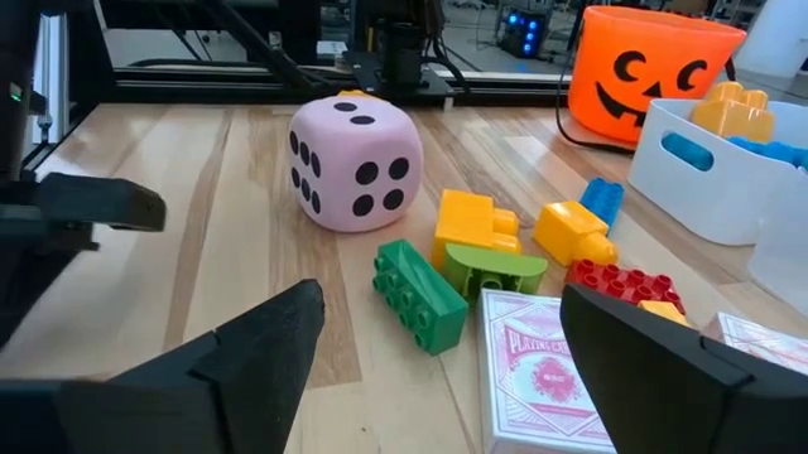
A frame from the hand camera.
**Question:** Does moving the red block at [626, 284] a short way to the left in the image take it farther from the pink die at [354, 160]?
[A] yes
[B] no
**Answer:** B

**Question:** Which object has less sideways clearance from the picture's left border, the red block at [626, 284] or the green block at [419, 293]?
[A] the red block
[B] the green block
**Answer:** B

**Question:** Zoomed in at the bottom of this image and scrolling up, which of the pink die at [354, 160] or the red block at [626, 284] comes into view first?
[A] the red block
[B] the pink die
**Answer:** A

